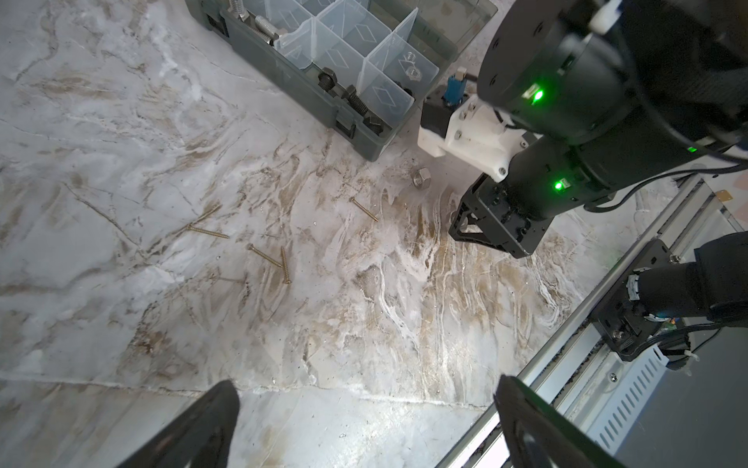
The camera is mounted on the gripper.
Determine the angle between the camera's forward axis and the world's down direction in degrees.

23°

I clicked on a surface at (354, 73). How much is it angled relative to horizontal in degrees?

90°

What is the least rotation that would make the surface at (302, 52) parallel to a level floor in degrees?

88°

